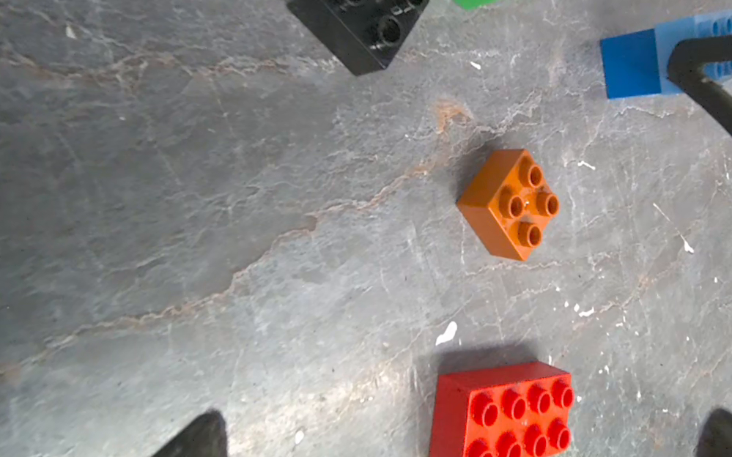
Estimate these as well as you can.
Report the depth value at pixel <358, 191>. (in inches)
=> Approx. 6.9 inches
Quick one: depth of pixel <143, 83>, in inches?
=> Approx. 5.5 inches
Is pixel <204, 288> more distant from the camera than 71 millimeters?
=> Yes
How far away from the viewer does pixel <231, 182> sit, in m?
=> Approx. 0.154 meters
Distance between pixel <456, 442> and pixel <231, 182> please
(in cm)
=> Approx. 11.9 centimeters
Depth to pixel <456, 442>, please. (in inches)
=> Approx. 7.5 inches
